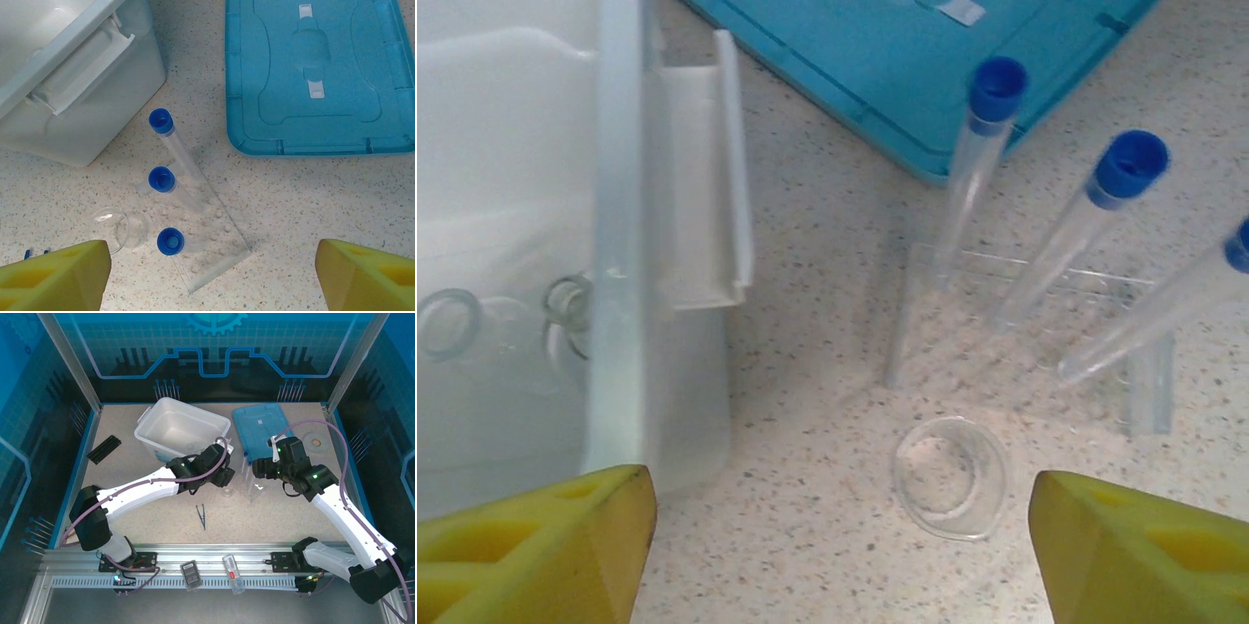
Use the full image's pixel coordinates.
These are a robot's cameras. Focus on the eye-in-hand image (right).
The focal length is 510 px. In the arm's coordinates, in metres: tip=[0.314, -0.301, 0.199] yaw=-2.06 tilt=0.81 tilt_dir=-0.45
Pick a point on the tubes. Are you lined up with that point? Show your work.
Tubes: at (1087, 221)
Where the gripper would land if it went straight down: (859, 491)
Offset right in the image ≈ 0.073 m
Offset up in the image ≈ 0.078 m
Image right, in the arm's axes = (cos(yaw), sin(yaw)) = (cos(-2.06), sin(-2.06)) = (-0.470, -0.883)
Image up, in the arm's axes = (-sin(yaw), cos(yaw)) = (0.883, -0.470)
Move = offset right × image right + offset up × image up = 0.073 × (-0.470, -0.883) + 0.078 × (0.883, -0.470) = (0.035, -0.101) m
Goal = tip + move = (0.314, -0.301) + (0.035, -0.101) = (0.349, -0.402) m
Distance to move = √(0.035² + (-0.101)²) = 0.107 m
Lined up (within 0.02 m)? 0.107 ≥ 0.02, so no
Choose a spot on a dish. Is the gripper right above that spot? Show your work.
Dish: at (948, 476)
Where the gripper would land if it went straight down: (859, 491)
Offset right in the image ≈ 0.046 m
Offset up in the image ≈ 0.007 m
Image right, in the arm's axes = (cos(yaw), sin(yaw)) = (cos(-2.06), sin(-2.06)) = (-0.470, -0.883)
Image up, in the arm's axes = (-sin(yaw), cos(yaw)) = (0.883, -0.470)
Move = offset right × image right + offset up × image up = 0.046 × (-0.470, -0.883) + 0.007 × (0.883, -0.470) = (-0.015, -0.044) m
Goal = tip + move = (0.314, -0.301) + (-0.015, -0.044) = (0.299, -0.345) m
Distance to move = √((-0.015)² + (-0.044)²) = 0.046 m
Lined up (within 0.02 m)? 0.046 ≥ 0.02, so no
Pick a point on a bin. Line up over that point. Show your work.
Bin: at (619, 261)
Where the gripper would land if it went straight down: (859, 491)
Offset right in the image ≈ -0.056 m
Offset up in the image ≈ 0.054 m
Image right, in the arm's axes = (cos(yaw), sin(yaw)) = (cos(-2.06), sin(-2.06)) = (-0.470, -0.883)
Image up, in the arm's axes = (-sin(yaw), cos(yaw)) = (0.883, -0.470)
Move = offset right × image right + offset up × image up = -0.056 × (-0.470, -0.883) + 0.054 × (0.883, -0.470) = (0.074, 0.024) m
Goal = tip + move = (0.314, -0.301) + (0.074, 0.024) = (0.388, -0.277) m
Distance to move = √(0.074² + 0.024²) = 0.078 m
Lined up before the move (within 0.02 m)? 0.078 ≥ 0.02, so no
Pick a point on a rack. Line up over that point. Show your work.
Rack: at (1147, 383)
Where the gripper would land if it went straight down: (859, 491)
Offset right in the image ≈ 0.155 m
Offset up in the image ≈ 0.054 m
Image right, in the arm's axes = (cos(yaw), sin(yaw)) = (cos(-2.06), sin(-2.06)) = (-0.470, -0.883)
Image up, in the arm's axes = (-sin(yaw), cos(yaw)) = (0.883, -0.470)
Move = offset right × image right + offset up × image up = 0.155 × (-0.470, -0.883) + 0.054 × (0.883, -0.470) = (-0.025, -0.162) m
Goal = tip + move = (0.314, -0.301) + (-0.025, -0.162) = (0.289, -0.463) m
Distance to move = √((-0.025)² + (-0.162)²) = 0.164 m
Lined up before the move (within 0.02 m)? 0.164 ≥ 0.02, so no
